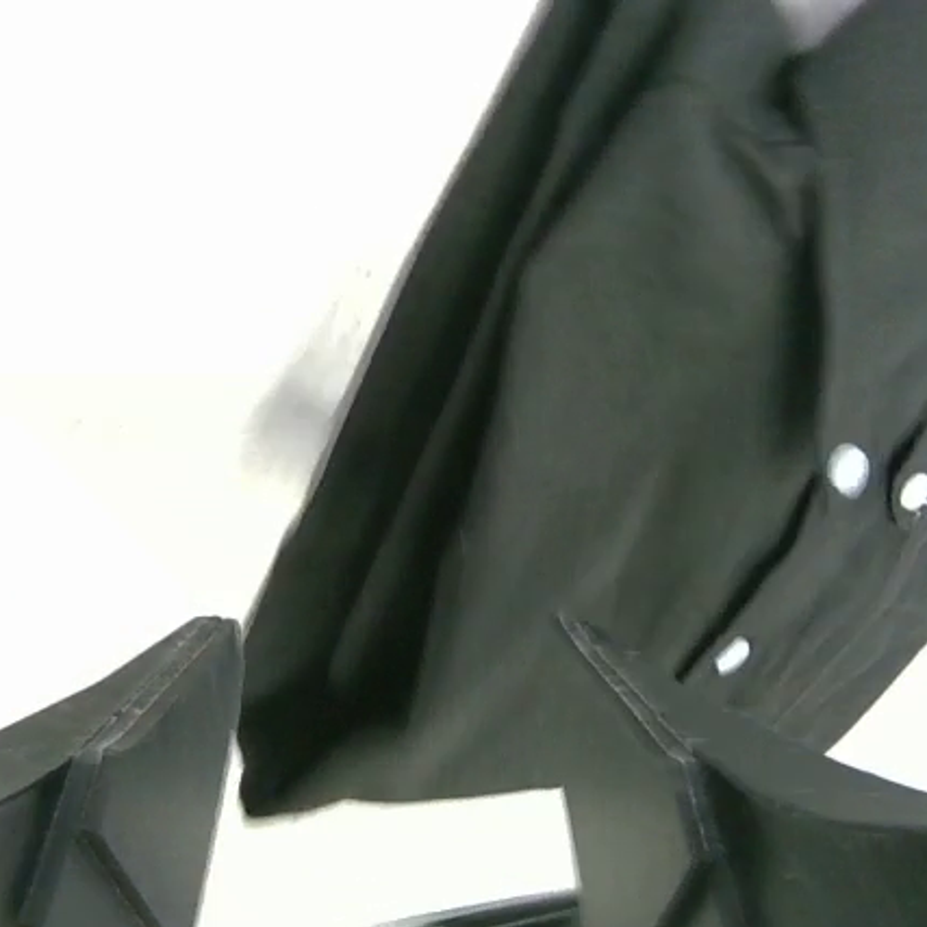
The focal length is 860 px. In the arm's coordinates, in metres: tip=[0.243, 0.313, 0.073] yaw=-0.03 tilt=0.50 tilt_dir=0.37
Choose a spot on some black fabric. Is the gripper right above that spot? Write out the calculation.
Black fabric: at (674, 291)
Going straight down, the gripper lands at: (245, 428)
Offset right in the picture ≈ 0.090 m
Offset up in the picture ≈ 0.030 m
Picture right, in the arm's axes = (cos(yaw), sin(yaw)) = (cos(-0.03), sin(-0.03)) = (1.000, -0.030)
Picture up, in the arm's axes = (-sin(yaw), cos(yaw)) = (0.030, 1.000)
Move = offset right × picture right + offset up × picture up = 0.090 × (1.000, -0.030) + 0.030 × (0.030, 1.000) = (0.091, 0.027) m
Target = tip + move = (0.243, 0.313) + (0.091, 0.027) = (0.334, 0.340) m
Length of the move = √(0.091² + 0.027²) = 0.095 m
Lined up (within 0.02 m)? 0.095 ≥ 0.02, so no
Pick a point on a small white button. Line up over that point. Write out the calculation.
Small white button: at (847, 465)
Going straight down, the gripper lands at: (245, 428)
Offset right in the picture ≈ 0.143 m
Offset up in the picture ≈ -0.018 m
Picture right, in the arm's axes = (cos(yaw), sin(yaw)) = (cos(-0.03), sin(-0.03)) = (1.000, -0.030)
Picture up, in the arm's axes = (-sin(yaw), cos(yaw)) = (0.030, 1.000)
Move = offset right × picture right + offset up × picture up = 0.143 × (1.000, -0.030) + (-0.018) × (0.030, 1.000) = (0.142, -0.022) m
Target = tip + move = (0.243, 0.313) + (0.142, -0.022) = (0.385, 0.291) m
Length of the move = √(0.142² + (-0.022)²) = 0.144 m
Lined up before the move (within 0.02 m)? 0.144 ≥ 0.02, so no
